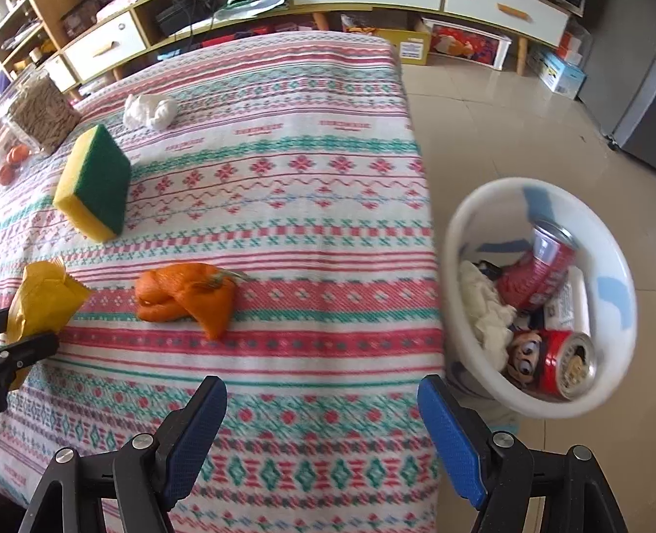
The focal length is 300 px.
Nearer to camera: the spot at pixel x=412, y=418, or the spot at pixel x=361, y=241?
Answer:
The spot at pixel x=412, y=418
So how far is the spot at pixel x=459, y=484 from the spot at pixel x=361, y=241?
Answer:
138 millimeters
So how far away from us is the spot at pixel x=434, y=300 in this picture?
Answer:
159 millimeters
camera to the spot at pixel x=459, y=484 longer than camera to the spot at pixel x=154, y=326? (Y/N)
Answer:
N
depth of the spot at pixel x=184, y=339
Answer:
152 millimeters
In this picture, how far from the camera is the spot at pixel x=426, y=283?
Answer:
163 millimeters
